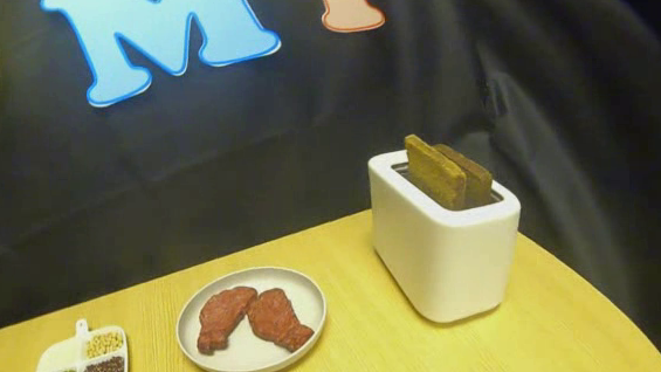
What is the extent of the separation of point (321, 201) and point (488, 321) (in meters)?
0.453

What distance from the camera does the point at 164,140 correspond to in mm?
620

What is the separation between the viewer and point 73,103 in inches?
20.88

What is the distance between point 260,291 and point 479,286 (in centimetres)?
31.2

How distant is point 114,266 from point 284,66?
0.556 m

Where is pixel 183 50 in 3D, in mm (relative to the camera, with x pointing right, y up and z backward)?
(-229, 288, -607)

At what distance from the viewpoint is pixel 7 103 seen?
0.467 m

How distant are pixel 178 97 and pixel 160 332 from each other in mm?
455

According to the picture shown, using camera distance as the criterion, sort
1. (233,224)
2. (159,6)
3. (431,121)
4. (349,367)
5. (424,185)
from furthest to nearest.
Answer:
(431,121) > (233,224) > (159,6) > (424,185) > (349,367)

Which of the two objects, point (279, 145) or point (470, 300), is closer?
point (470, 300)

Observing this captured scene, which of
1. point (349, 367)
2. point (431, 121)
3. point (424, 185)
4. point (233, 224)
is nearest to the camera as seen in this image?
point (349, 367)

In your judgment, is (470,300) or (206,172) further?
(206,172)

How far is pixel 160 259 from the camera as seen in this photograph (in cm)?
65.7

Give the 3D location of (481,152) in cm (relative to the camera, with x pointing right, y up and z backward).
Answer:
(40.5, 12.1, -93.7)

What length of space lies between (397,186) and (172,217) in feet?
1.378

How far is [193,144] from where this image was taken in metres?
0.647

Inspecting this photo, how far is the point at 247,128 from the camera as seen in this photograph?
2.262 feet

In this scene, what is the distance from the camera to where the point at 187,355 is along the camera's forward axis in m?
0.380

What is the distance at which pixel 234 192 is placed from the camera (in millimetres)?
702

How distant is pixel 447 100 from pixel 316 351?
765 millimetres

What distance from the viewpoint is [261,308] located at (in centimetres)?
47.1

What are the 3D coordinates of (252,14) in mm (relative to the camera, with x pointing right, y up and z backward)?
(-107, 382, -656)

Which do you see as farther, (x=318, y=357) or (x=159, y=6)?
(x=159, y=6)
